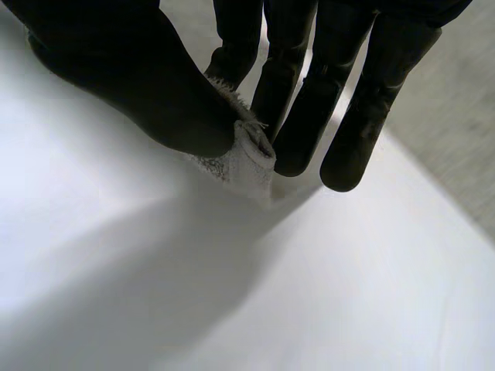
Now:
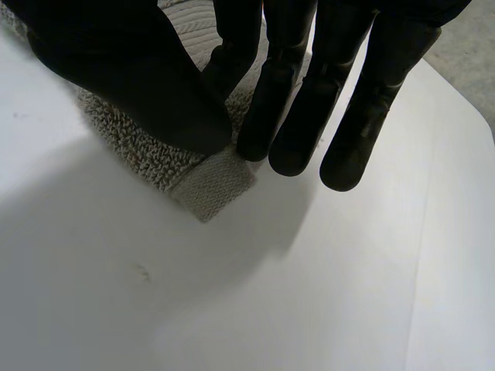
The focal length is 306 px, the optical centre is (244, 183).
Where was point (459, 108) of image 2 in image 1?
[486, 253]
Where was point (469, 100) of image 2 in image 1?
out of view
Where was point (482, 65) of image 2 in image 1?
out of view
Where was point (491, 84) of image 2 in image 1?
out of view
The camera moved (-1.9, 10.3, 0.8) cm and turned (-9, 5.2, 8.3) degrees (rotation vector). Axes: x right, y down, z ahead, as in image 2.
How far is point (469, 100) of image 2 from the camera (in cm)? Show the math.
In image 1: out of view, so can't triangulate
Depth by eye ≈ 57.3 cm
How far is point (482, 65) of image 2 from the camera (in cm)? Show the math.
In image 1: out of view, so can't triangulate
Depth by eye ≈ 54.0 cm
